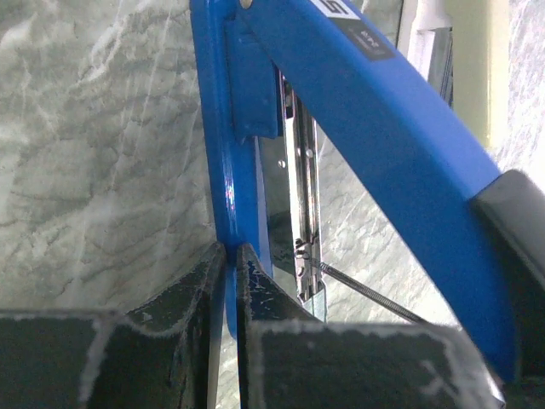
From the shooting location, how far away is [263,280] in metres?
0.101

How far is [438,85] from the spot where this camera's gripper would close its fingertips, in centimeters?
13.9

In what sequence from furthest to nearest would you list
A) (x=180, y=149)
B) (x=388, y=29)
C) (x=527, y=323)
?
(x=388, y=29), (x=180, y=149), (x=527, y=323)

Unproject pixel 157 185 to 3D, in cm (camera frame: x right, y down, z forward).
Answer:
(-4.0, -0.7, 12.5)

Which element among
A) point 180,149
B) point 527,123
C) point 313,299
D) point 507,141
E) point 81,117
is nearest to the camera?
point 81,117

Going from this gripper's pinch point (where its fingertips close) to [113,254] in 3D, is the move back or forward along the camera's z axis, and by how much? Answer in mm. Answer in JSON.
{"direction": "back", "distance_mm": 29}

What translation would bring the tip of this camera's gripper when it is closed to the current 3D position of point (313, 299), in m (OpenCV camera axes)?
(0.034, 0.021, 0.006)

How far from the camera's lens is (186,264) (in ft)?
0.466

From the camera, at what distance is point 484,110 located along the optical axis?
7.11 inches

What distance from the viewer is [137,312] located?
77 mm

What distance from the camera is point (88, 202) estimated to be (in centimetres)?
11.0

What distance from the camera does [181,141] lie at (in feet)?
0.417

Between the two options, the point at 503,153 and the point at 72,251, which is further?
the point at 503,153

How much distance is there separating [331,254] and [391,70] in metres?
0.136

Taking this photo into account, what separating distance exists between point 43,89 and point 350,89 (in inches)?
3.16

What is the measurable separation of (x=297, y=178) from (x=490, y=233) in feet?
0.224

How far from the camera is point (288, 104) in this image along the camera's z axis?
0.397 ft

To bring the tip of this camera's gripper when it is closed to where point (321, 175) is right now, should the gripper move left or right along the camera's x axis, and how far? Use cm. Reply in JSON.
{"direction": "right", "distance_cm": 4.2}

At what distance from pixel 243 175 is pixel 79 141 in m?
0.058

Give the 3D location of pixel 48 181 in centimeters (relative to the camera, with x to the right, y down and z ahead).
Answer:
(-6.4, -0.6, 10.0)

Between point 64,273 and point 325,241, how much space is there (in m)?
0.135

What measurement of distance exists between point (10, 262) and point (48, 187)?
0.023 meters

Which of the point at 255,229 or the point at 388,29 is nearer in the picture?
the point at 255,229

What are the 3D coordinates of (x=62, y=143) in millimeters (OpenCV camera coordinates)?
(-60, -17, 100)

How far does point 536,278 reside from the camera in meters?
0.075

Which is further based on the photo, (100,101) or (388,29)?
(388,29)

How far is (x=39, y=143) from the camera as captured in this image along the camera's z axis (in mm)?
96
